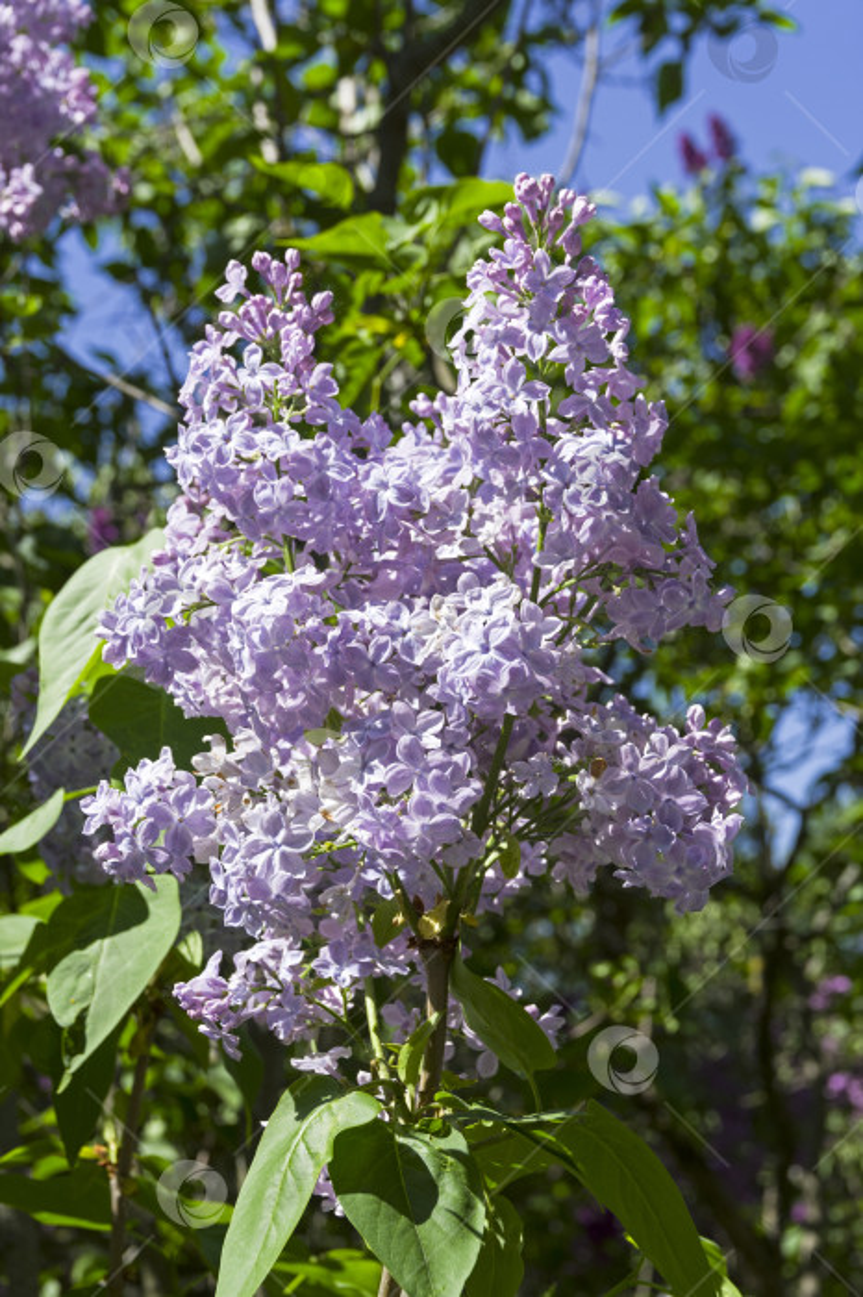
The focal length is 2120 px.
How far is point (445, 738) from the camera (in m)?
0.44
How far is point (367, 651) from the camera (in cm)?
44.7
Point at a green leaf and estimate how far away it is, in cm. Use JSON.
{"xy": [80, 625], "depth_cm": 56.3}
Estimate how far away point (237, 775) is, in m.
0.47
